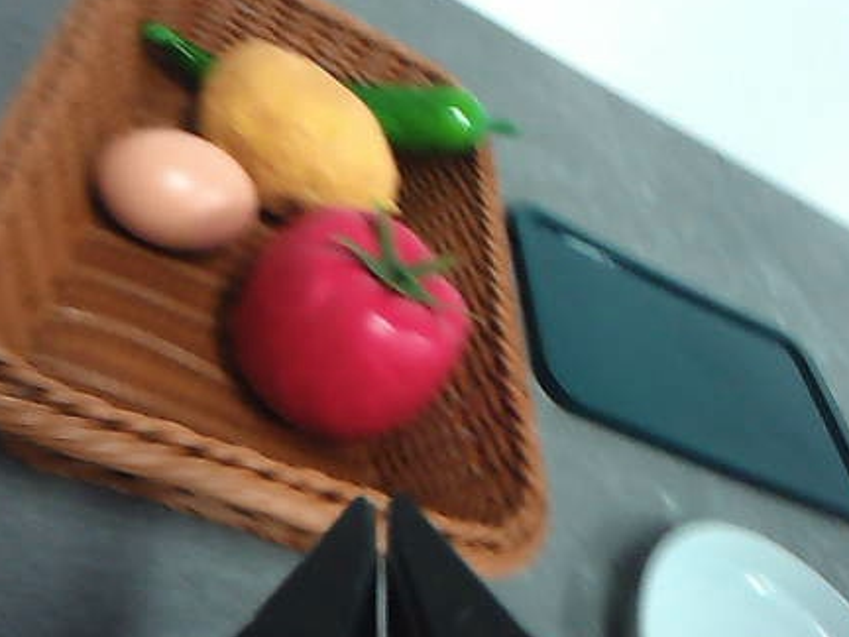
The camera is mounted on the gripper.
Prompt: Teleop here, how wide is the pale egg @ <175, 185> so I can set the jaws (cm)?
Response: 5.8 cm.

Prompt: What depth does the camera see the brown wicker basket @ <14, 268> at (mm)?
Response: 263 mm.

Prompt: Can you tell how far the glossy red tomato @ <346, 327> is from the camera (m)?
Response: 0.276 m.

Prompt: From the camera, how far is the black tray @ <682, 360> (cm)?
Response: 54.2 cm.

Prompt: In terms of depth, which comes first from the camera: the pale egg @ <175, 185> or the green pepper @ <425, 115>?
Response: The pale egg.

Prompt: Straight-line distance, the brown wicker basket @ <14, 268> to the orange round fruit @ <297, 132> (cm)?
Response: 13.1 cm.

